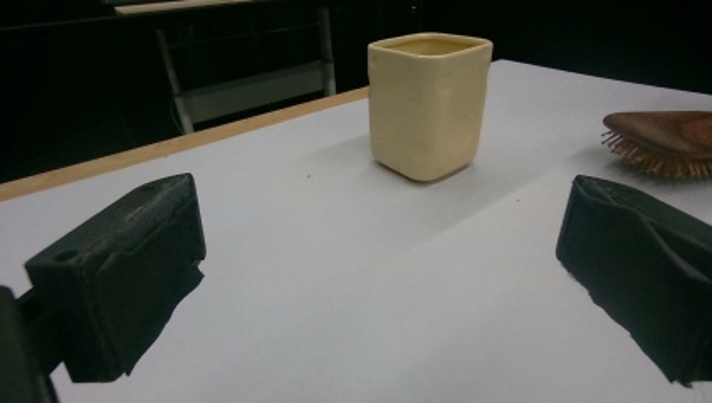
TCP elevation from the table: 11 centimeters
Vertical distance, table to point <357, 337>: 0 centimeters
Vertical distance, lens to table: 17 centimeters
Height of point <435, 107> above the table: 7 centimeters
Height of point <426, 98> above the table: 8 centimeters
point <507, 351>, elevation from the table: 0 centimeters
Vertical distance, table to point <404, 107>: 7 centimeters
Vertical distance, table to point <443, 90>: 9 centimeters
